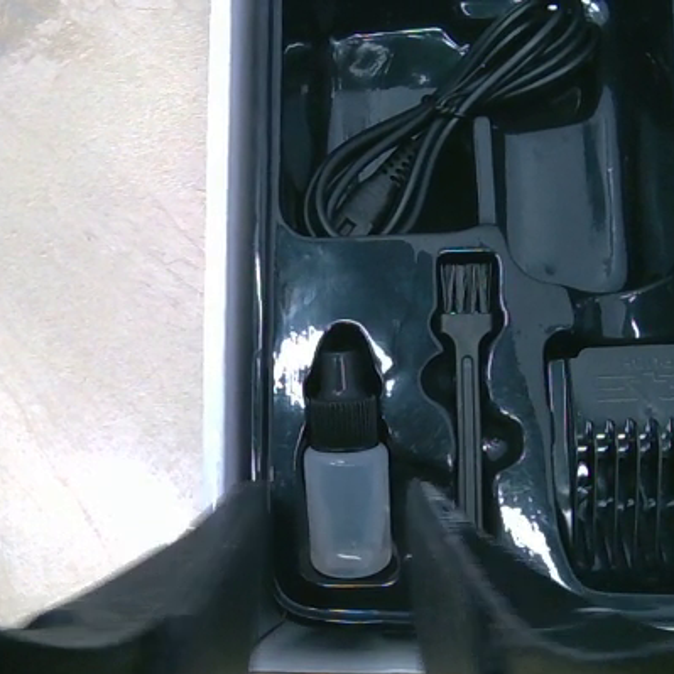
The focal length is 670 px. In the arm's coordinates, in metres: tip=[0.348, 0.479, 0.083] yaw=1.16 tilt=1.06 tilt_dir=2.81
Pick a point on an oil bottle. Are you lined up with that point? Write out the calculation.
Oil bottle: at (345, 490)
Where the gripper would land if lowered straight down: (340, 498)
Error right in the picture ≈ 0.001 m
Error up in the picture ≈ 0.002 m
Picture right, in the arm's axes = (cos(yaw), sin(yaw)) = (cos(1.16), sin(1.16)) = (0.399, 0.917)
Picture up, in the arm's axes = (-sin(yaw), cos(yaw)) = (-0.917, 0.399)
Move = error right × picture right + error up × picture up = 0.001 × (0.399, 0.917) + 0.002 × (-0.917, 0.399) = (-0.001, 0.002) m
New position = tip + move = (0.348, 0.479) + (-0.001, 0.002) = (0.347, 0.481) m
Length of the move = √((-0.001)² + 0.002²) = 0.002 m
Lined up (within 0.02 m)? 0.002 < 0.02, so yes
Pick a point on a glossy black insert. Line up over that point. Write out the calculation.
Glossy black insert: at (531, 323)
Where the gripper would land if lowered straight down: (340, 498)
Error right in the picture ≈ 0.046 m
Error up in the picture ≈ 0.042 m
Picture right, in the arm's axes = (cos(yaw), sin(yaw)) = (cos(1.16), sin(1.16)) = (0.399, 0.917)
Picture up, in the arm's axes = (-sin(yaw), cos(yaw)) = (-0.917, 0.399)
Move = error right × picture right + error up × picture up = 0.046 × (0.399, 0.917) + 0.042 × (-0.917, 0.399) = (-0.020, 0.059) m
New position = tip + move = (0.348, 0.479) + (-0.020, 0.059) = (0.328, 0.538) m
Length of the move = √((-0.020)² + 0.059²) = 0.062 m
Lined up before moving (within 0.02 m)? 0.062 ≥ 0.02, so no
